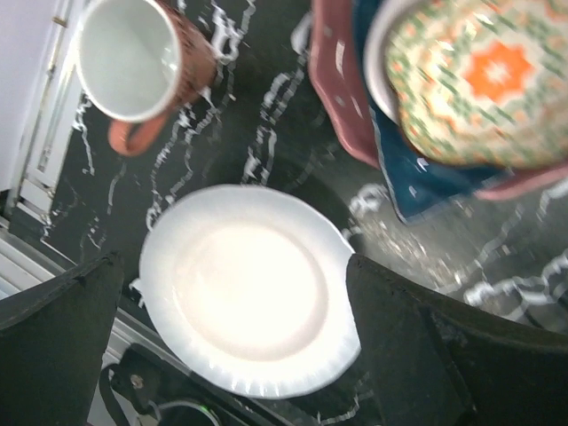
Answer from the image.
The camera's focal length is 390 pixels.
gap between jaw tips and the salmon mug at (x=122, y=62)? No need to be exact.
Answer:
The salmon mug at (x=122, y=62) is 0.16 m away.
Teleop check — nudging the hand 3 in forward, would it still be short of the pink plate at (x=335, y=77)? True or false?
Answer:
True.
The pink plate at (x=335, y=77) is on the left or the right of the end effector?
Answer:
Right for the pink plate at (x=335, y=77).
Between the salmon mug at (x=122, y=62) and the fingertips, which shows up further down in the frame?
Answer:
The fingertips are further down in the frame.
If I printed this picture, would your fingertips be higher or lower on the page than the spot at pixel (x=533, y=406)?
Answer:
In the picture, the fingertips appear higher than the spot at pixel (x=533, y=406).
